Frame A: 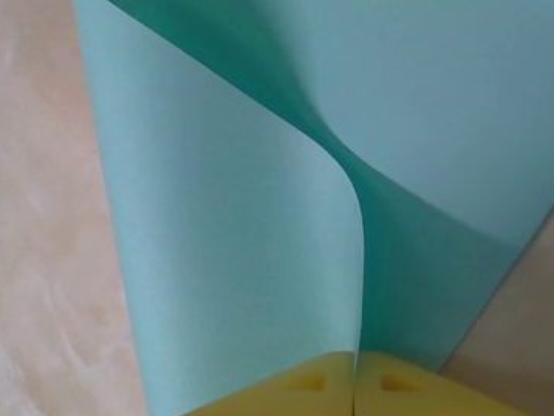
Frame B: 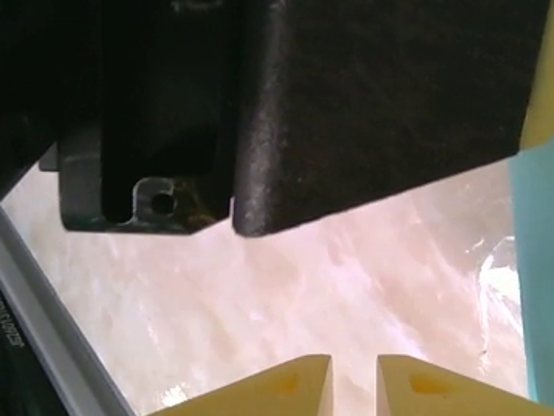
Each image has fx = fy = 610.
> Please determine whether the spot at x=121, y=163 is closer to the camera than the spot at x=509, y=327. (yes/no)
yes
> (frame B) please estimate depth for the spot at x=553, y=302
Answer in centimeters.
It's roughly 11.1 centimeters from the lens.
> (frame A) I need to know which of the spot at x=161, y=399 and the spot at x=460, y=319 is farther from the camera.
the spot at x=161, y=399
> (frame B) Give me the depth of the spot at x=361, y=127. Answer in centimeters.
About 6.4 centimeters.
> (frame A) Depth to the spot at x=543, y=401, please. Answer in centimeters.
About 8.1 centimeters.
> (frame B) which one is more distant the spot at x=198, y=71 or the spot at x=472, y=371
The spot at x=472, y=371 is the farther one.
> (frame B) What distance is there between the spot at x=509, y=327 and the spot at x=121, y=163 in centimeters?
The distance is about 8.5 centimeters.
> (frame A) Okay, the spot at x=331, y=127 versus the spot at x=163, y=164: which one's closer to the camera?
The spot at x=331, y=127, it seems.
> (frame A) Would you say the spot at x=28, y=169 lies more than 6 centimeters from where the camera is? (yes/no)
yes
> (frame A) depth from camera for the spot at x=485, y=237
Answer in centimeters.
Maybe 8.4 centimeters.
